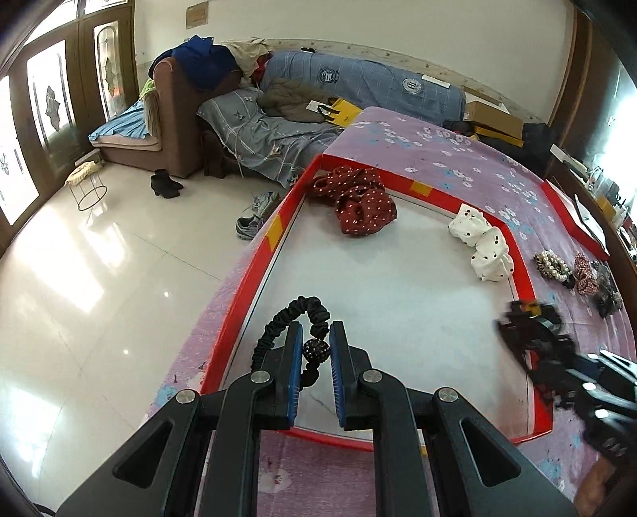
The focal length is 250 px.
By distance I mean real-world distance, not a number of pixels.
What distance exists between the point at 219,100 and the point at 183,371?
64.60 inches

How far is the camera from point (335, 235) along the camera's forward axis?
213mm

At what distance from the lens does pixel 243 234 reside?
119.1 centimetres

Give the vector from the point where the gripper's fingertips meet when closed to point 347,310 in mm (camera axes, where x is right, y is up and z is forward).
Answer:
(22, 4, 40)

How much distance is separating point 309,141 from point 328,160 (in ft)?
3.41

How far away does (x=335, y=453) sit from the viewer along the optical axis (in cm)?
11.5

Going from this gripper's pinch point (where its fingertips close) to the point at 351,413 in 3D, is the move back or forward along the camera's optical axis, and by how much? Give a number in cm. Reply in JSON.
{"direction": "back", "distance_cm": 6.4}

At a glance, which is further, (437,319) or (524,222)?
(524,222)

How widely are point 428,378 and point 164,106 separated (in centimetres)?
173.3

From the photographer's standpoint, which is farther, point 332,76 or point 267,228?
point 332,76

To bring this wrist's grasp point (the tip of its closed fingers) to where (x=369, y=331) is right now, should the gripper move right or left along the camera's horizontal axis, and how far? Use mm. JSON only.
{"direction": "right", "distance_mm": 37}

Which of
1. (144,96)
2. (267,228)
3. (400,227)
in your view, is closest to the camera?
(267,228)

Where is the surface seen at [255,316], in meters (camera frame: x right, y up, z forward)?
(-0.041, -0.034, 0.157)

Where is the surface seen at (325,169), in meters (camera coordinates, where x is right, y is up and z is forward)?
(0.010, 0.112, 0.268)

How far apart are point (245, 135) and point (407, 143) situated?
1107 millimetres

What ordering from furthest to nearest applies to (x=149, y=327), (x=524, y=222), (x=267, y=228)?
(x=149, y=327)
(x=524, y=222)
(x=267, y=228)

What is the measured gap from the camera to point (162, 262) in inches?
43.18

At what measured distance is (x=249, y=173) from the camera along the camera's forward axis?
148.6cm

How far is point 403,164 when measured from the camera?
1.161 ft

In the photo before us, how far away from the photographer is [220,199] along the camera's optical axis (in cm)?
141.4

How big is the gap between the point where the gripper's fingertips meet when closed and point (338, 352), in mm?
39

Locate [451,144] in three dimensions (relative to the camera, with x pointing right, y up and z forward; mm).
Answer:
(337, 304, 491)

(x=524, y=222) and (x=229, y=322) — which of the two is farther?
(x=524, y=222)

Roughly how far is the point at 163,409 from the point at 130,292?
1.27 metres

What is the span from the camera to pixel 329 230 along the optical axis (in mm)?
215

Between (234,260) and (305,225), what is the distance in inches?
39.40

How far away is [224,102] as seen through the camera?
1.22 m
